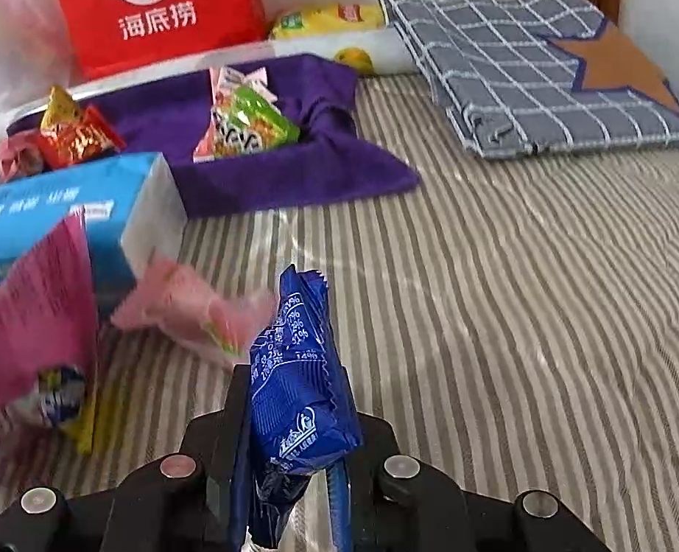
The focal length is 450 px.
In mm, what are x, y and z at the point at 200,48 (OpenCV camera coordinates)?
(-149, -254, 443)

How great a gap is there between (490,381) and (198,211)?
20.0 centimetres

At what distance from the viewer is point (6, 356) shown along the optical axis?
0.434 ft

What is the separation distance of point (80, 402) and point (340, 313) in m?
0.126

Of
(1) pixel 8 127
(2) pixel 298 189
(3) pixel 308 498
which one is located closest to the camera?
(3) pixel 308 498

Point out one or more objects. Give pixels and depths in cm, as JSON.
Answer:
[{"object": "striped quilt", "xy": [539, 279], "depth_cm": 22.3}, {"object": "small blue snack packet", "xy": [297, 390], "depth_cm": 8.5}, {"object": "folded grey checked cloth", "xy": [539, 65], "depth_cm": 36.5}, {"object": "small pink packet", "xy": [200, 316], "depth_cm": 19.0}]

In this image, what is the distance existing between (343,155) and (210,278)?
0.358 ft

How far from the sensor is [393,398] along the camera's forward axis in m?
0.181

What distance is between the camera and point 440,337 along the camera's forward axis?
0.662 feet

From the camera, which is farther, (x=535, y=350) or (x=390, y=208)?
(x=390, y=208)

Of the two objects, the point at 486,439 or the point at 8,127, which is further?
the point at 8,127

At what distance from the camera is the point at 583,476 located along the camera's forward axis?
147mm

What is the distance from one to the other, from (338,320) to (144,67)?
0.381 meters

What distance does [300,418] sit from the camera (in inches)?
3.16

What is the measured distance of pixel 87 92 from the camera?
0.407m

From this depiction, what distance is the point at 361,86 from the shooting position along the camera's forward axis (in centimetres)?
41.7

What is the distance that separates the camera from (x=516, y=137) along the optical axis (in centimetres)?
28.5

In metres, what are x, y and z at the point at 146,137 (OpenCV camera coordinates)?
(-0.173, -0.126, 0.373)
